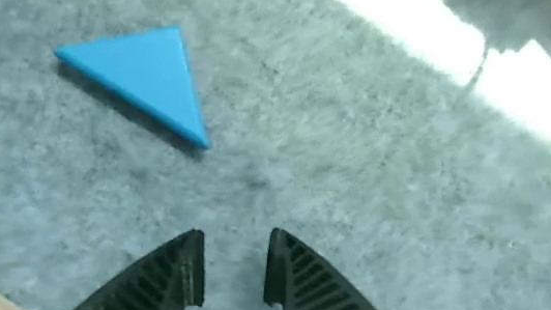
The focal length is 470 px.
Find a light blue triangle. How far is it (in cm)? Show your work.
Location: (141, 75)
Edge pixels: (129, 102), (176, 27)
Apparent span = √((176 - 129)² + (102 - 27)²) = 89 px
Real span ≈ 2.4 cm
Depth = focal length · real span / apparent span = 470 · 2.4 / 89 = 12.7 cm
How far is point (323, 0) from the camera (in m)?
0.142
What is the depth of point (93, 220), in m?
0.125
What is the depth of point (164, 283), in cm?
10.4
